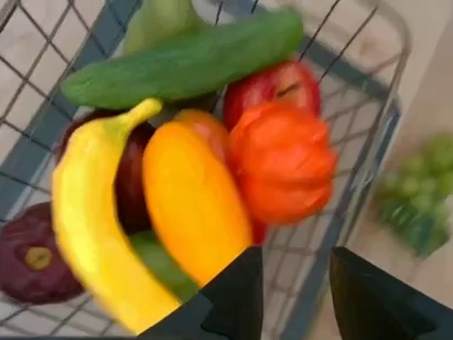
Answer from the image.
1. Viewing this photo the right way up, on which side of the banana does the cucumber appear: right or left?
Right.
2. Which way would a fan aimed from the cucumber at the banana push the air, left or right as seen by the camera?
Left.
3. With y measured upward from the image's bottom edge, is the y of the cucumber less than the y of the banana?
No.
